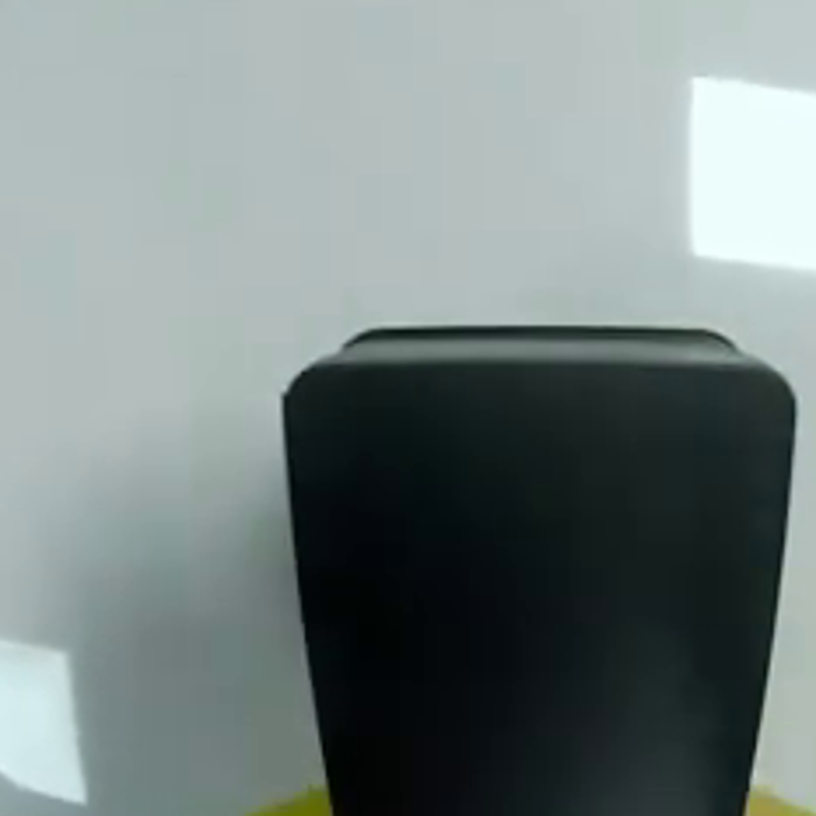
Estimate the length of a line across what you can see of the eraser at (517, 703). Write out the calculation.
Physical size ≈ 4.9 cm
Opposite edges: (316, 703), (761, 703)
Size in pixels = 761 - 316 = 445 px
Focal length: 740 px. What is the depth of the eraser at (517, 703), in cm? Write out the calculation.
Distance from the camera = focal length × physical size / size in pixels = 740 × 4.9 / 445 = 8.1 cm
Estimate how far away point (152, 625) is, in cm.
11.7
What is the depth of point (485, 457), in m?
0.069
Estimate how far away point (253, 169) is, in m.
0.108
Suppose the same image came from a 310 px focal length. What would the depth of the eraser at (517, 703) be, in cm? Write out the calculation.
Distance from the camera = focal length × physical size / size in pixels = 310 × 4.9 / 445 = 3.4 cm
